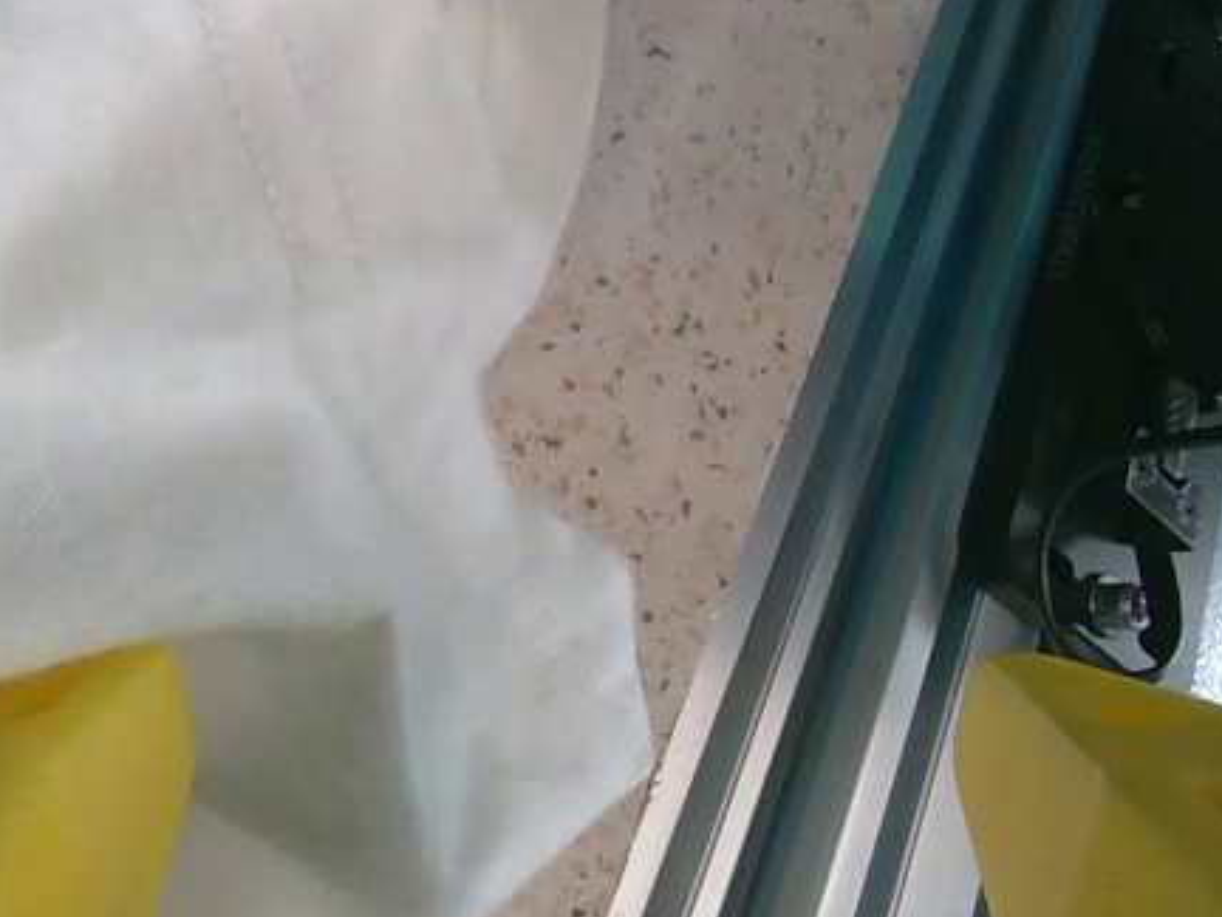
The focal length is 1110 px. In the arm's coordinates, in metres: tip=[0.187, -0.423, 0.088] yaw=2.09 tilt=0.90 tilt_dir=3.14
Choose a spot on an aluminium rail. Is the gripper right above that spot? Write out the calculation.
Aluminium rail: at (926, 479)
Spot straight below the gripper: (298, 669)
Offset right in the image ≈ 0.130 m
Offset up in the image ≈ 0.035 m
Image right, in the arm's axes = (cos(yaw), sin(yaw)) = (cos(2.09), sin(2.09)) = (-0.496, 0.868)
Image up, in the arm's axes = (-sin(yaw), cos(yaw)) = (-0.868, -0.496)
Move = offset right × image right + offset up × image up = 0.130 × (-0.496, 0.868) + 0.035 × (-0.868, -0.496) = (-0.095, 0.095) m
New position = tip + move = (0.187, -0.423) + (-0.095, 0.095) = (0.092, -0.328) m
Distance to move = √((-0.095)² + 0.095²) = 0.134 m
Lined up (within 0.02 m)? 0.134 ≥ 0.02, so no
